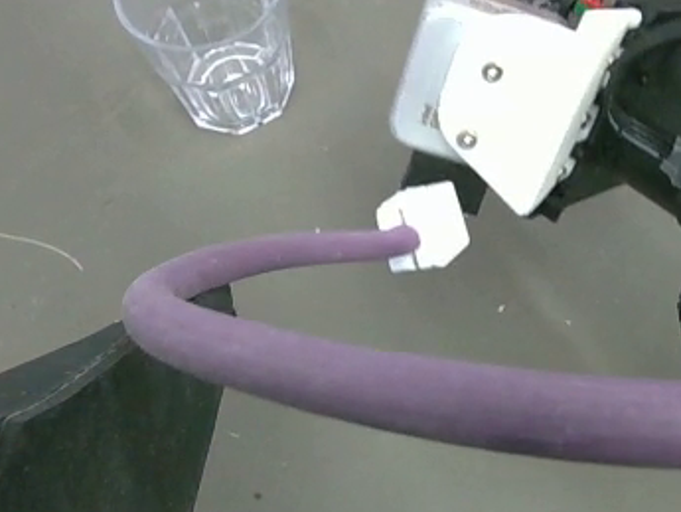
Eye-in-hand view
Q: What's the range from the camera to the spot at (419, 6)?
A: 47.9 cm
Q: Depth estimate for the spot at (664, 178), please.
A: 23.4 cm
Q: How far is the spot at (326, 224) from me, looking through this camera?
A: 42.5 cm
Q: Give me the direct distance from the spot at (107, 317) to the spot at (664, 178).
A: 29.2 cm
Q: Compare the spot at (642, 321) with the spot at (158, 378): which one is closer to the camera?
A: The spot at (158, 378)
